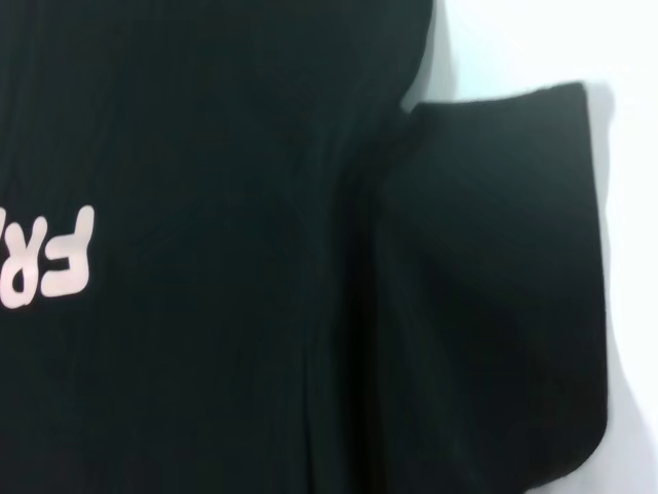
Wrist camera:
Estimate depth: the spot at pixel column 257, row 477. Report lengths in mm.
246 mm
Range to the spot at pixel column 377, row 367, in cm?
23.3 cm
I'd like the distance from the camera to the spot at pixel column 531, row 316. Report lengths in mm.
213 mm
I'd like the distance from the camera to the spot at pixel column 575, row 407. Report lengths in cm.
20.0 cm
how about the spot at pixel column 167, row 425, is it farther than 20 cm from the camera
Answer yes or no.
yes
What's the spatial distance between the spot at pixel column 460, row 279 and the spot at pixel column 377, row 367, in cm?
4.5 cm
